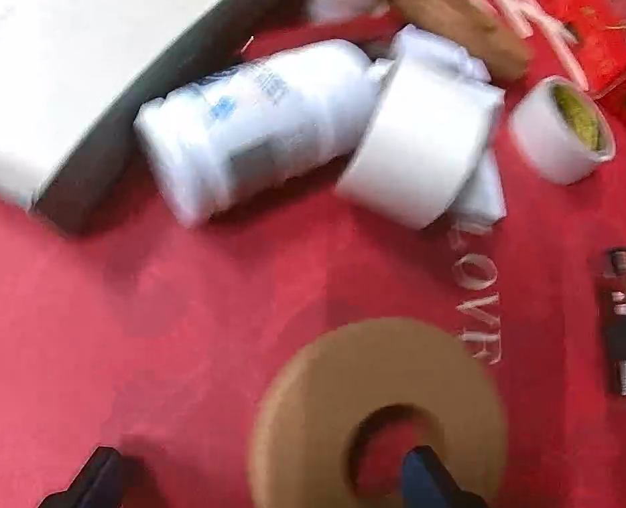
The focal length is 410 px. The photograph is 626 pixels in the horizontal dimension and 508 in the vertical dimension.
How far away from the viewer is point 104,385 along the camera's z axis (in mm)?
83

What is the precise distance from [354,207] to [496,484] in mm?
86

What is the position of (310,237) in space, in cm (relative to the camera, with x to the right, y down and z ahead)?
(-0.1, -0.4, 10.8)

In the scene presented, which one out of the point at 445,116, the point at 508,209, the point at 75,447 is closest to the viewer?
the point at 75,447

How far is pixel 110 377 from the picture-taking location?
0.276 ft

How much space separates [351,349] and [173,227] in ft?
0.177

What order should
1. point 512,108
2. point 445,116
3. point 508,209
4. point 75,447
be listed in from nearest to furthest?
point 75,447 < point 445,116 < point 508,209 < point 512,108

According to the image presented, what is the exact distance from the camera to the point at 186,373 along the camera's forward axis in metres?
0.088

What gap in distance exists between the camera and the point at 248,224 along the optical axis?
106 millimetres

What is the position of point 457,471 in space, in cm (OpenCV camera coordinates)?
(3.9, 5.3, 9.0)

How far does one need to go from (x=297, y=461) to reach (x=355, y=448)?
16mm

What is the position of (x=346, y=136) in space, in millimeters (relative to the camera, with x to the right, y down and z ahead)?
(9, -32, 110)

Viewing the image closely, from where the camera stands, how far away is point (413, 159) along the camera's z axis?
0.096 m

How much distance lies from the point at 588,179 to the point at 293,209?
0.136 metres

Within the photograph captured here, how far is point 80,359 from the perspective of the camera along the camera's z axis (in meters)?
0.084

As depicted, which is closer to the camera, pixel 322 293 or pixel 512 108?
pixel 322 293

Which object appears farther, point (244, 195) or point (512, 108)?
point (512, 108)

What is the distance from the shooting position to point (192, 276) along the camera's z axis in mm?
98

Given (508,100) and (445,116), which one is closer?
(445,116)

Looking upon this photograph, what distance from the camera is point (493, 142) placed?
142mm

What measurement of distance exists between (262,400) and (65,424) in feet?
0.157

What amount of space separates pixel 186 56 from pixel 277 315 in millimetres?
87

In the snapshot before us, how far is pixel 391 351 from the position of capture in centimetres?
9.7
